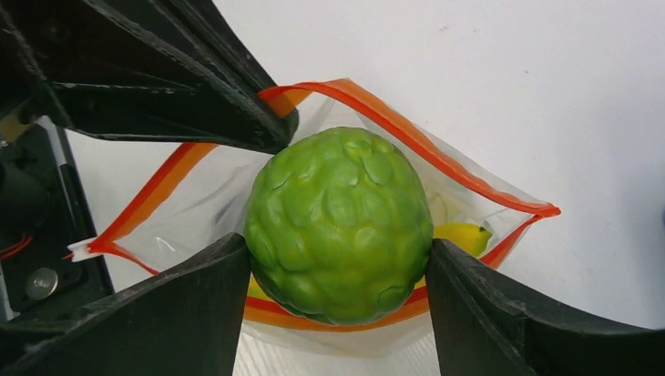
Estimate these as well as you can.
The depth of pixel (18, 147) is 42.8 cm.
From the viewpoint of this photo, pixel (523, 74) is 41.5 cm away.
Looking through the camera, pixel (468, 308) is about 9.6 cm away.
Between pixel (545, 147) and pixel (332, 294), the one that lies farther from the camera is pixel (545, 147).
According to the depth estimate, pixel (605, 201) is 35.2 cm from the camera.
